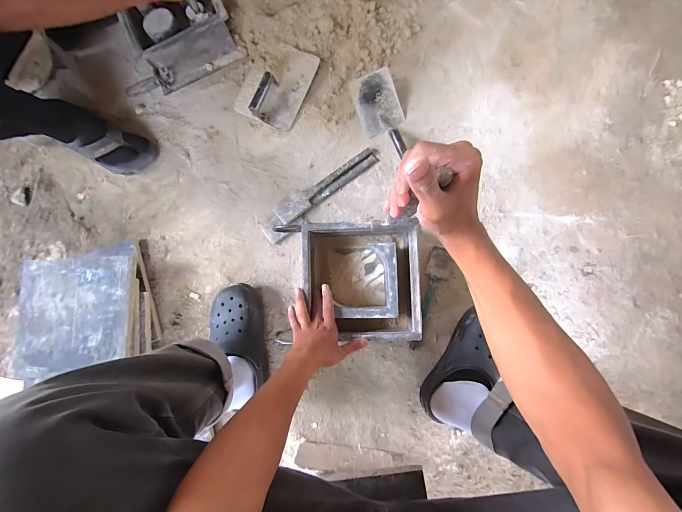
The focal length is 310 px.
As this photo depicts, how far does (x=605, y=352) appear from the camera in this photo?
671 mm

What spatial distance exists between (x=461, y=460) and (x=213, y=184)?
0.868m

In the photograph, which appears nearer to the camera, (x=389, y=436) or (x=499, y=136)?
(x=389, y=436)

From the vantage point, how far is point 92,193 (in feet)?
2.685

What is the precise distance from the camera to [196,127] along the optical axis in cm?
81.5

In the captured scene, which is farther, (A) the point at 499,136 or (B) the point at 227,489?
(A) the point at 499,136

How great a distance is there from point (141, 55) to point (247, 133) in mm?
286

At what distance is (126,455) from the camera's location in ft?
0.822

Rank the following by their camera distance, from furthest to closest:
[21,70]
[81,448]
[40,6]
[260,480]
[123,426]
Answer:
1. [21,70]
2. [40,6]
3. [260,480]
4. [123,426]
5. [81,448]

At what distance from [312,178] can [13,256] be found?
80.4 cm

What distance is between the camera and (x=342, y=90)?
31.45 inches

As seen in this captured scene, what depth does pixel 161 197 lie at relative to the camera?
2.594 feet

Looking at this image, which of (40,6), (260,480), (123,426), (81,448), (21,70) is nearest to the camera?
(81,448)

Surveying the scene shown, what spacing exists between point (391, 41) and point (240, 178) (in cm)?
52.5

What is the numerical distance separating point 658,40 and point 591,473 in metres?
1.060

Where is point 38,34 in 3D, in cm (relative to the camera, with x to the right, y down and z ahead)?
(-70.5, -51.5, 71.1)

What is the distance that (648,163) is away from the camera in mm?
718

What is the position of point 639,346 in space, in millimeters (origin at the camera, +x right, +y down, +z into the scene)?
(646, 196, 660)

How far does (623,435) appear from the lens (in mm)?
257

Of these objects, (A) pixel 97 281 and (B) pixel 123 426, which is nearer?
(B) pixel 123 426

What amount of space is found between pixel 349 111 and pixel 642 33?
29.75 inches

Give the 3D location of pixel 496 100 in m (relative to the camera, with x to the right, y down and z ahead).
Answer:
(0.377, -0.376, 0.741)

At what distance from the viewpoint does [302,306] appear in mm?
582
